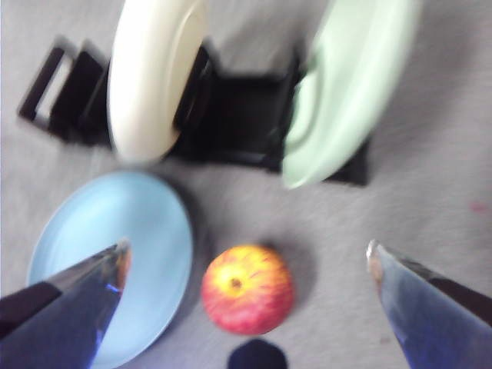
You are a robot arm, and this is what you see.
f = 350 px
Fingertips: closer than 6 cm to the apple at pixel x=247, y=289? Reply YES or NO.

NO

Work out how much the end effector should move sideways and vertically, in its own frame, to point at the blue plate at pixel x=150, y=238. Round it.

left 4 in / down 5 in

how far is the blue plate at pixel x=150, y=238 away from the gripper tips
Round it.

about 11 in

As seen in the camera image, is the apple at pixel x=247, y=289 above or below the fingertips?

below

